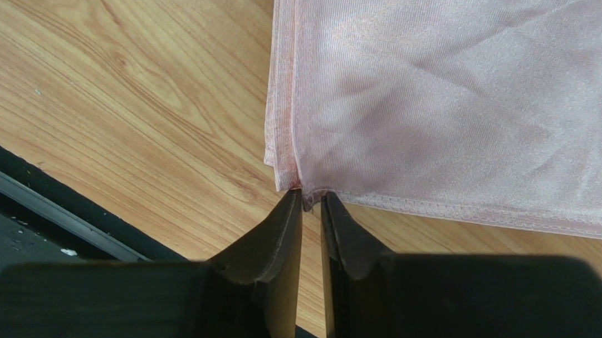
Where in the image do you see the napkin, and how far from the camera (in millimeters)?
(478,84), 124 millimeters

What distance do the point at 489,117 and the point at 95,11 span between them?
0.148 m

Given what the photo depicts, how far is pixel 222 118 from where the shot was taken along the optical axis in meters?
0.144

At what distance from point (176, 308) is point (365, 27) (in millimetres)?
111

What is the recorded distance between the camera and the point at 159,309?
1.26 inches

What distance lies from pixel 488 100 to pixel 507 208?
0.168 ft

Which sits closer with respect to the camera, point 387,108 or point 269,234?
point 269,234

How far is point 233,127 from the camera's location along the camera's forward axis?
0.477 ft

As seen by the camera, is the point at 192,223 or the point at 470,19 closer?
the point at 470,19

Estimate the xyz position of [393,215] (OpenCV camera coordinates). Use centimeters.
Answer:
(4.1, 2.1, 15.9)

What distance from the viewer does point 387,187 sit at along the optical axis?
5.94 inches

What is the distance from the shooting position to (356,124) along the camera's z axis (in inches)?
5.43

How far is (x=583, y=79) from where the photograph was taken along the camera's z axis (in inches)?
4.73

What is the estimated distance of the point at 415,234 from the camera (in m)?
0.164

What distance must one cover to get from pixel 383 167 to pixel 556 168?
2.67 inches

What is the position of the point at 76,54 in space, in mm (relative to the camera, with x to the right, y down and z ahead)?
(-86, -44, 137)

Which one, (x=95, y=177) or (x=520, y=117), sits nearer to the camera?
(x=520, y=117)

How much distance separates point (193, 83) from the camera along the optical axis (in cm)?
13.7
